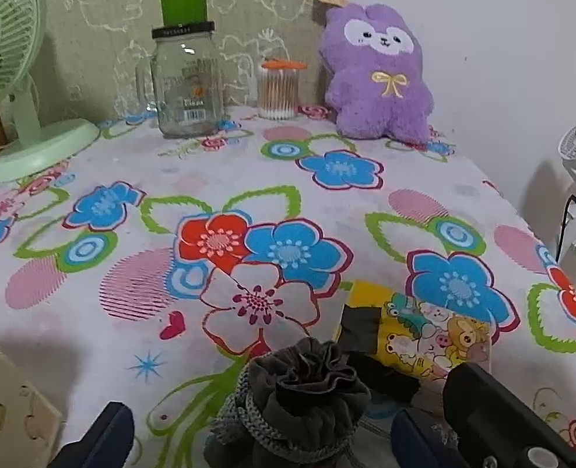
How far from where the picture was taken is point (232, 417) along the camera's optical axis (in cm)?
9.6

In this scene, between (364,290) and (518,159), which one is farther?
(518,159)

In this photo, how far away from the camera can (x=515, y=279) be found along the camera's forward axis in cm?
22.3

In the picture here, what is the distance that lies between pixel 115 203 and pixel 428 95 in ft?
1.256

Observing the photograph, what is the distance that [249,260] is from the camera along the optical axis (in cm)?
22.5

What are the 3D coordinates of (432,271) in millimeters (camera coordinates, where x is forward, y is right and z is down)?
(223, 95, 22)

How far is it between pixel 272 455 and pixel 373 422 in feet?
0.215

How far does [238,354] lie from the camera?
166mm

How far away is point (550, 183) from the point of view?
61.9cm

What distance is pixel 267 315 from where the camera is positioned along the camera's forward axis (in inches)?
7.26

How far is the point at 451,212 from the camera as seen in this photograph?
290 millimetres

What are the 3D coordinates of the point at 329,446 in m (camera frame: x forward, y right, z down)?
(0.091, 0.013, 0.061)

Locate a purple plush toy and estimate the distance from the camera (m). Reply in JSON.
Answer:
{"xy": [375, 71], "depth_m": 0.389}

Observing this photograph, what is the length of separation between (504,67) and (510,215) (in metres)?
0.371

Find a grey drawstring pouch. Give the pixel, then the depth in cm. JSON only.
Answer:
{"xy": [298, 396], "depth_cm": 9.1}

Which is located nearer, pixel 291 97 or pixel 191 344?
pixel 191 344

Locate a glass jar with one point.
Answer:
(188, 77)

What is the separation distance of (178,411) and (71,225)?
201 millimetres

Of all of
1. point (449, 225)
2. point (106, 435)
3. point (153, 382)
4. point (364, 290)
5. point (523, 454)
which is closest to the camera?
point (523, 454)

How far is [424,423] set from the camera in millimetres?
85

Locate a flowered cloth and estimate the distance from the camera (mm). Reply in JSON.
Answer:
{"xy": [285, 182], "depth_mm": 312}
